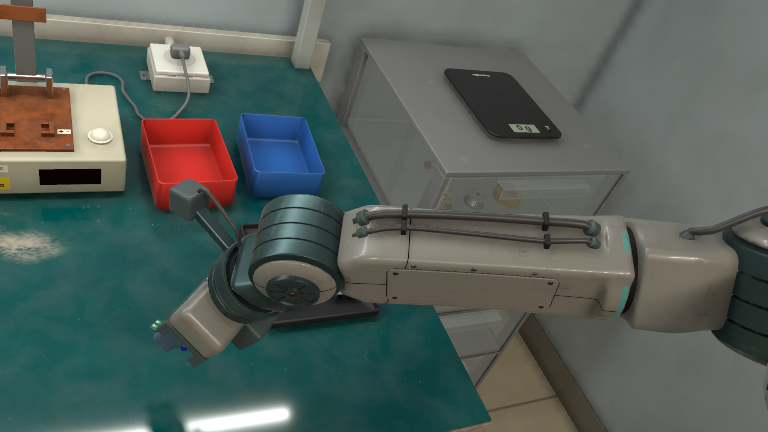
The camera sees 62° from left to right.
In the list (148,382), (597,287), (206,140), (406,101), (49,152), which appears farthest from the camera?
(406,101)

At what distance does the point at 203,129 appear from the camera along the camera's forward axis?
37.55 inches

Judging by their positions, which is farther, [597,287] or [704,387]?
[704,387]

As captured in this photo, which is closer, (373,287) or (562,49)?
(373,287)

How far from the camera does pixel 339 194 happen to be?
98.7cm

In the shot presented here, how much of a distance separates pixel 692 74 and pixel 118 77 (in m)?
1.169

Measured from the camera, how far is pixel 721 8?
4.372 feet

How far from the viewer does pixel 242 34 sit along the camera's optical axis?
1197 millimetres

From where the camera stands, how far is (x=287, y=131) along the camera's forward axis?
1030mm

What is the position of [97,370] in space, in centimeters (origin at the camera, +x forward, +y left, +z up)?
(66.2, 29.7, -16.0)

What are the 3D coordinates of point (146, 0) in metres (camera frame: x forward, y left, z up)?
(1.100, 0.410, 0.372)

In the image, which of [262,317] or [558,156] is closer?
[262,317]

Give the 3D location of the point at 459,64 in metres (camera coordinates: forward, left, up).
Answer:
(1.335, -0.158, 0.317)

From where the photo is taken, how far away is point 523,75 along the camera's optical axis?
4.559 ft

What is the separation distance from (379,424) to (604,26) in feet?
3.946

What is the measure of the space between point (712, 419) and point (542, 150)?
2.425ft

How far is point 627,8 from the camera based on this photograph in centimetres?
152.4

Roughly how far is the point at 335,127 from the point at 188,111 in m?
0.247

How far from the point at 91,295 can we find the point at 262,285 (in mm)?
352

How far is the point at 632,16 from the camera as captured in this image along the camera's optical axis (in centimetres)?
153.6

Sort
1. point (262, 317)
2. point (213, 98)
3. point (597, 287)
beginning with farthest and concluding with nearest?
1. point (213, 98)
2. point (262, 317)
3. point (597, 287)

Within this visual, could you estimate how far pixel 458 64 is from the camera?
52.48 inches

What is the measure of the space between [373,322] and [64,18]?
2.418ft
